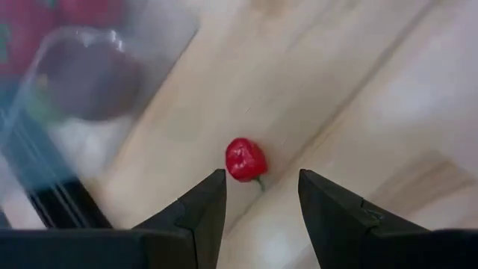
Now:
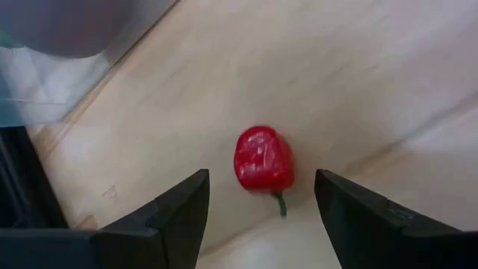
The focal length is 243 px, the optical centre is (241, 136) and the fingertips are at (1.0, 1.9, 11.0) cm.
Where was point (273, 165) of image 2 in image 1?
[251, 161]
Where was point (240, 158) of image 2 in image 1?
[229, 160]
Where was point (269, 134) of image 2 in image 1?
[243, 142]
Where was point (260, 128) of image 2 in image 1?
[239, 140]
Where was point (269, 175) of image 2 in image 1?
[250, 168]
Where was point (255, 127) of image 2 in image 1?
[235, 139]
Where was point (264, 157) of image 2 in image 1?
[244, 157]
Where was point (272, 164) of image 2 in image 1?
[250, 161]
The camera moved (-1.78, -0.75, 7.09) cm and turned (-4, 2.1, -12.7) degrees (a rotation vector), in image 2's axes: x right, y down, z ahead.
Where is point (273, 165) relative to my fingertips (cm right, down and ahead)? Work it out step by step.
Same point in image 1: (251, 161)
Lens distortion: small
Corrected for the turn = (251, 161) rotated by (4, -2.1, 12.7) degrees = (238, 145)
Parallax in x = 238 − 273 = -35 px
Pixels from centre = 238 − 241 = -3 px
Depth = (focal length × move right − pixels from centre × move ahead) ÷ parallax = (243 × (-1.78) − (-3) × 7.09) ÷ (-35) = (-432.54 − (-21.27)) ÷ (-35) = -411.27 ÷ (-35) = 11.8 cm
Right of the camera = (x − centre x) × depth ÷ focal length = (273 − 241) × 11.8 ÷ 243 = 1.6 cm
Down from the camera = (y − centre y) × depth ÷ focal length = (165 − 136) × 11.8 ÷ 243 = 1.4 cm
From the fingertips = (right, down, depth) − fingertips = (1.6, 1.4, 11.8) − (1.0, 1.9, 11.0) = (0.6, -0.5, 0.8) cm
Between the fingers? maybe
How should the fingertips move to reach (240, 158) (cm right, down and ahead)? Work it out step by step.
Same point in image 1: (229, 160)
Lens distortion: small
Corrected for the turn = (229, 160) rotated by (4, -2.1, 12.7) degrees = (217, 139)
Parallax in x = 217 − 240 = -23 px
Pixels from centre = 217 − 241 = -24 px
Depth = (focal length × move right − pixels from centre × move ahead) ÷ parallax = (243 × (-1.78) − (-24) × 7.09) ÷ (-23) = (-432.54 − (-170.16)) ÷ (-23) = -262.38 ÷ (-23) = 11.4 cm
Right of the camera = (x − centre x) × depth ÷ focal length = (240 − 241) × 11.4 ÷ 243 = 0.0 cm
Down from the camera = (y − centre y) × depth ÷ focal length = (158 − 136) × 11.4 ÷ 243 = 1.0 cm
From the fingertips = (right, down, depth) − fingertips = (0.0, 1.0, 11.4) − (1.0, 1.9, 11.0) = (-1.0, -0.9, 0.4) cm
Between the fingers? maybe
